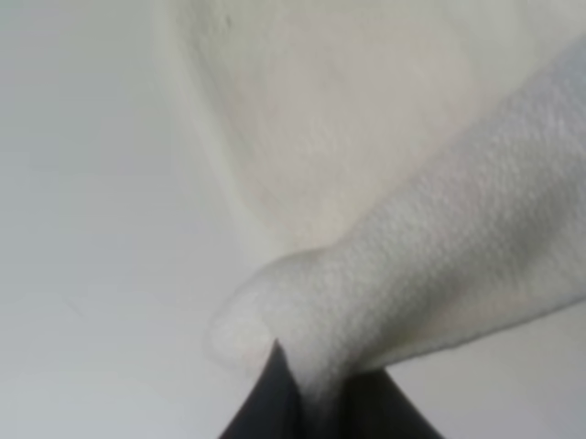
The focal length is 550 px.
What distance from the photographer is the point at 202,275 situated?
10.78 inches

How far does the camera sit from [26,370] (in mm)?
295

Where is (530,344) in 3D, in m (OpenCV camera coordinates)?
(0.097, 0.051, 0.235)

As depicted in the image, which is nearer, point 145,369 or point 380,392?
point 380,392

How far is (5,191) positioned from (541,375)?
283mm

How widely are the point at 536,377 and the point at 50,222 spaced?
248 mm

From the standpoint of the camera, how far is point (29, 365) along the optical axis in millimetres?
294

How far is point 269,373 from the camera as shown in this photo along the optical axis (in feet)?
0.331

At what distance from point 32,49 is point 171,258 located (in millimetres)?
142

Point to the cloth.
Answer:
(385, 274)

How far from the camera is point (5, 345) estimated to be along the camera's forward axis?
0.980 ft

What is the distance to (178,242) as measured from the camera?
0.279 metres

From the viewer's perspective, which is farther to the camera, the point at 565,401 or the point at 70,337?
the point at 70,337

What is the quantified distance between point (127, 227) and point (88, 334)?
0.058 meters

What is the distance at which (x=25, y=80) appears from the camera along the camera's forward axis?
30.7cm

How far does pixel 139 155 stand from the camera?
288mm

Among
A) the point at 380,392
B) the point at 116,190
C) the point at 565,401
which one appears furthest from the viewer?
the point at 116,190

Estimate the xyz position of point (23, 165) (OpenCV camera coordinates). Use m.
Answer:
(-0.149, -0.031, 0.304)
